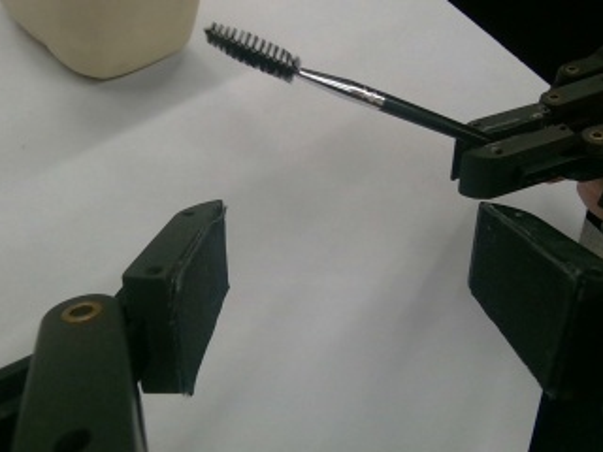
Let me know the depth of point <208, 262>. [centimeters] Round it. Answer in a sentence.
The range from the camera to point <208, 262> is 9 centimeters.
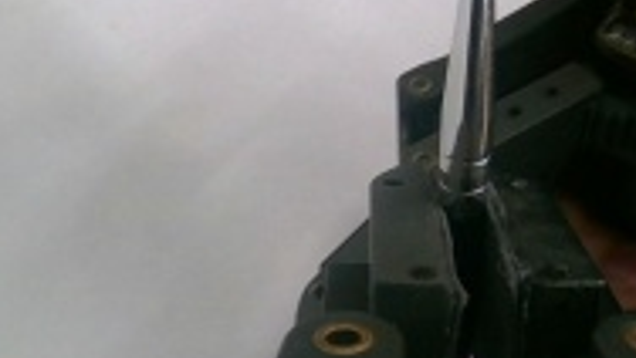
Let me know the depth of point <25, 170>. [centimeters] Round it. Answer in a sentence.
The range from the camera to point <25, 170> is 19 centimeters.
